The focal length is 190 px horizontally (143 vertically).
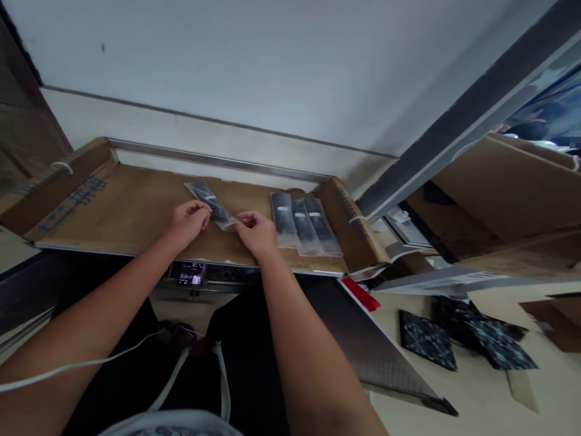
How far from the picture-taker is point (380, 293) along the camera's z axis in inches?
57.04

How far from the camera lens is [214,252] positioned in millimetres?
356

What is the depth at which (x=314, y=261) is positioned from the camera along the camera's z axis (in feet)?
1.458

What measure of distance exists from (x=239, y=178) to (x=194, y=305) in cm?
73.1

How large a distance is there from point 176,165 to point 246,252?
1.243ft

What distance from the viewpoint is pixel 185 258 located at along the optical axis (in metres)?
0.324

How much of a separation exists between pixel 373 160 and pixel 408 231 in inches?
10.43

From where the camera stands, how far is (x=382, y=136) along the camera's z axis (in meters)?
0.528

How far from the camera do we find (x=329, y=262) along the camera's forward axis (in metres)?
0.456

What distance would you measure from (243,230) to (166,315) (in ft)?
2.418

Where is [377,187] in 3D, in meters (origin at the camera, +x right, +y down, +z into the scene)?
(0.183, -0.092, 0.510)

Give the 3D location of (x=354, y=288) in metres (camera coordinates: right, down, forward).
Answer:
(0.242, 0.380, 0.902)

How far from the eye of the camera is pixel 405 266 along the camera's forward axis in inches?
55.71

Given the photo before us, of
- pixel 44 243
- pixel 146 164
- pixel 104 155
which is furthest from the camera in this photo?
pixel 146 164

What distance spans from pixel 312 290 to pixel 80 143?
75.5cm

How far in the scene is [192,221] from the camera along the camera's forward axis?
12.01 inches

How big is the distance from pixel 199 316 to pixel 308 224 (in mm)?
747

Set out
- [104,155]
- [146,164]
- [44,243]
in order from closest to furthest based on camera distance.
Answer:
1. [44,243]
2. [104,155]
3. [146,164]

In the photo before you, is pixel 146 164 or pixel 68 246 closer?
pixel 68 246

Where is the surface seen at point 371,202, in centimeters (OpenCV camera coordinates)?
(17.6, -4.8, 52.0)

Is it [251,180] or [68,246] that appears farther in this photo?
[251,180]

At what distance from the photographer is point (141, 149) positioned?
16.12 inches

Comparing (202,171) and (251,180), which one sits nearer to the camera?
(202,171)
